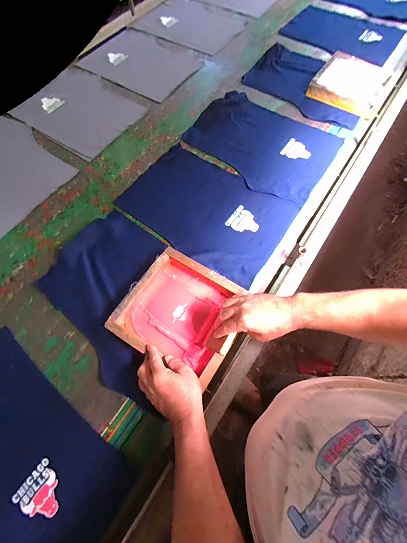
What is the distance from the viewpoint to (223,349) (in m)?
0.47

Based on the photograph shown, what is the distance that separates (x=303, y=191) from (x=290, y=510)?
72.9cm

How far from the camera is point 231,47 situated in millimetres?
1068

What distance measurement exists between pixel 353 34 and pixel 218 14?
613mm

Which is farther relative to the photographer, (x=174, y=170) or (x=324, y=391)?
(x=174, y=170)

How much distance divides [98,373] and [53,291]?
24.4 cm

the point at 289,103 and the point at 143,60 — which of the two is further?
the point at 143,60

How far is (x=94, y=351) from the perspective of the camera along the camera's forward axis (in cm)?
58.0

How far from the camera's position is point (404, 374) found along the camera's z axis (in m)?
0.81

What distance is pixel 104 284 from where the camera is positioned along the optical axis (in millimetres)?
625

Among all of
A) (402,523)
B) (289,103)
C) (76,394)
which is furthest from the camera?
(289,103)

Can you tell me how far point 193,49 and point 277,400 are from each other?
1.35 m

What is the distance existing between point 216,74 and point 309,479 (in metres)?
1.26

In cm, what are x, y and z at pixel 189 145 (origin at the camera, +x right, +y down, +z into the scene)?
(-4.7, -42.6, 82.9)

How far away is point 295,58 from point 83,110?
0.87 metres

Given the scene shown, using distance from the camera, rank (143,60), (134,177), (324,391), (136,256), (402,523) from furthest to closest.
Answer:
(143,60), (134,177), (136,256), (324,391), (402,523)

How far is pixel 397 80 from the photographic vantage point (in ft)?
2.98

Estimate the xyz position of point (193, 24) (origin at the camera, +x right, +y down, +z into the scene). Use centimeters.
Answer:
(-4.4, -111.5, 110.5)

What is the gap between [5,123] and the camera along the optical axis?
0.90 meters

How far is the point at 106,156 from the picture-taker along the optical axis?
0.82m

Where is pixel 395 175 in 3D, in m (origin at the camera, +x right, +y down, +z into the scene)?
(1.510, -0.753, 1.921)

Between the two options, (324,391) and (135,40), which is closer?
(324,391)

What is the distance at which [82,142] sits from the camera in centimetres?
84.8
